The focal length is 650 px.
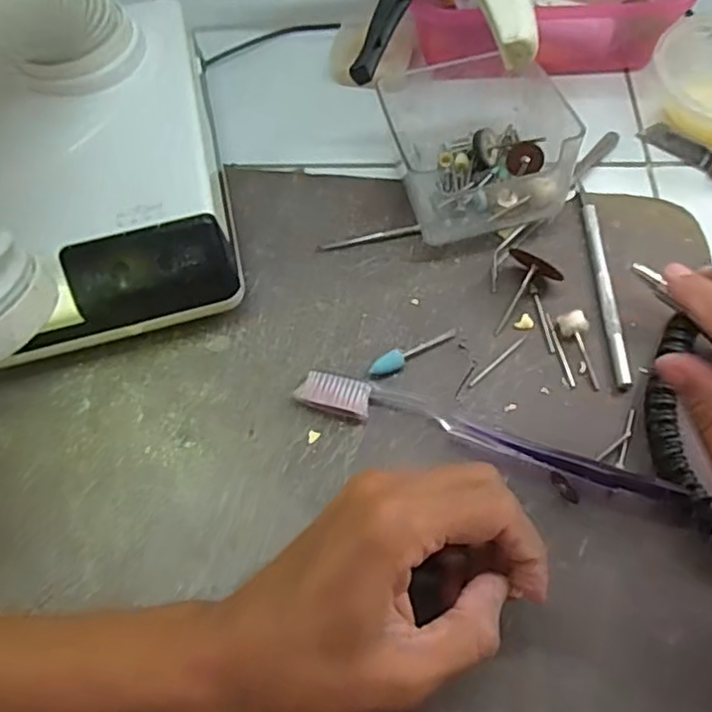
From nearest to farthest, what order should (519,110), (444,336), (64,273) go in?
1. (64,273)
2. (444,336)
3. (519,110)

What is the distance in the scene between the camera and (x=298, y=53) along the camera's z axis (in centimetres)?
46.8

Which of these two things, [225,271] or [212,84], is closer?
[225,271]

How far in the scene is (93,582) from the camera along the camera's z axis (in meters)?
0.324

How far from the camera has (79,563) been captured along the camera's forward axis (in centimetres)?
32.6

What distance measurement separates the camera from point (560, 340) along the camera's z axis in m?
0.345

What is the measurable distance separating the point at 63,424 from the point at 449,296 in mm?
212

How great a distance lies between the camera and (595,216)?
0.371 m

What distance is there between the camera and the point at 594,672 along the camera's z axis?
28.6 cm

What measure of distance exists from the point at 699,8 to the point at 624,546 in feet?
1.253

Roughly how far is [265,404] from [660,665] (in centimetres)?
21.4

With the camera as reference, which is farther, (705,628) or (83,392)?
(83,392)

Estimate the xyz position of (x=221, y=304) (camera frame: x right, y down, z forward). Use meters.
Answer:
(-0.069, -0.030, 0.352)

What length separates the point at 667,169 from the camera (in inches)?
15.43

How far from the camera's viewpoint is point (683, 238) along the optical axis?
0.366 metres

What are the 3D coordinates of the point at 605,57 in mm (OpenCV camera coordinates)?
(173, -207, 415)

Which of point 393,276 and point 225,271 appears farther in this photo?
point 393,276

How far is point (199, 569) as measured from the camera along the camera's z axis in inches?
12.68

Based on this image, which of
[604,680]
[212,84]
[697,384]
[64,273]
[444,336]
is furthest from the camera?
[212,84]

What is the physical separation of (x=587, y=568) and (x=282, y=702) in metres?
0.143

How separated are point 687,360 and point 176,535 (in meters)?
0.240

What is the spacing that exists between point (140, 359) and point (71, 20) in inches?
6.84

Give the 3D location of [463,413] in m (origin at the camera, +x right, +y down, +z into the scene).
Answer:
(0.056, 0.027, 0.336)
